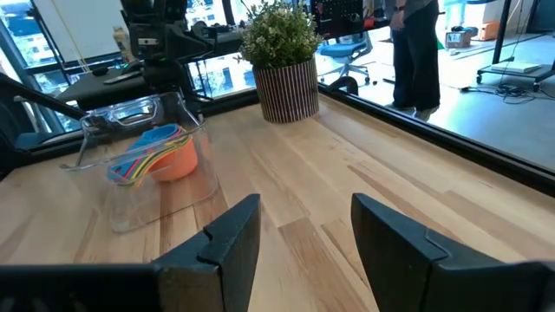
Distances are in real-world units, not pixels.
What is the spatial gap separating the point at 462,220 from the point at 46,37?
145.52 inches

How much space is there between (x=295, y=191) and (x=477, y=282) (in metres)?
0.334

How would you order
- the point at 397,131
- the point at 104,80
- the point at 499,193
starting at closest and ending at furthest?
the point at 499,193, the point at 397,131, the point at 104,80

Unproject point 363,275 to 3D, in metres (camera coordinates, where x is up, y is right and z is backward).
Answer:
(-0.107, 0.073, -0.254)

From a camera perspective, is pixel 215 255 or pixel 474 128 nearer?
pixel 215 255

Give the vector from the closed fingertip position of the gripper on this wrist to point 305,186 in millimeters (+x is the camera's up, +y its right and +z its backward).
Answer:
(-22, 20, -277)

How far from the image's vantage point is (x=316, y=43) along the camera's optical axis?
56.2 cm

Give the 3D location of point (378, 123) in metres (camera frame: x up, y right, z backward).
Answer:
(0.062, 0.177, -0.521)

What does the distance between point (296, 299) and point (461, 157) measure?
0.301m

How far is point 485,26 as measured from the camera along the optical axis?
13.599 ft

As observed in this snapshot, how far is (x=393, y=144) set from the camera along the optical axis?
445 mm

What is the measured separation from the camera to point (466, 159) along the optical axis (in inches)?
14.93

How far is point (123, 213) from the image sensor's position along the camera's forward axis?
0.357m

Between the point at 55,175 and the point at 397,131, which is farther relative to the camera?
the point at 55,175

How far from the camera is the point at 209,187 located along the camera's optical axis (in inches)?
16.60

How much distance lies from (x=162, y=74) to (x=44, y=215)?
348 mm

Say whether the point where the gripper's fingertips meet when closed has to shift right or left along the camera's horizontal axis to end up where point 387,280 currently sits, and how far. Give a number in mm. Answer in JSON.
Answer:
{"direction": "right", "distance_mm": 19}

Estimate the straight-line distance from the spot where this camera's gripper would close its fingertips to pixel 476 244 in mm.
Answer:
238

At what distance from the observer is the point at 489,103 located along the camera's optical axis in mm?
2538

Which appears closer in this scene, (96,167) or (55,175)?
(96,167)

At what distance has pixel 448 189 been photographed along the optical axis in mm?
334

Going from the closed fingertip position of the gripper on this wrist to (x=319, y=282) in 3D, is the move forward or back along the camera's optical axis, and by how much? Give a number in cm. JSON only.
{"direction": "forward", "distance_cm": 14.4}

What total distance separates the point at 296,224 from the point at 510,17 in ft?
17.712

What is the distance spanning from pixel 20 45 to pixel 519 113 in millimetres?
4614

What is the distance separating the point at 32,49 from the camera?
276.9 cm

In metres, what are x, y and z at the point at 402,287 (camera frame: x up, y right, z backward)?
(-0.033, 0.030, -0.070)

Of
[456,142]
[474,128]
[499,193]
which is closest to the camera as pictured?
[499,193]
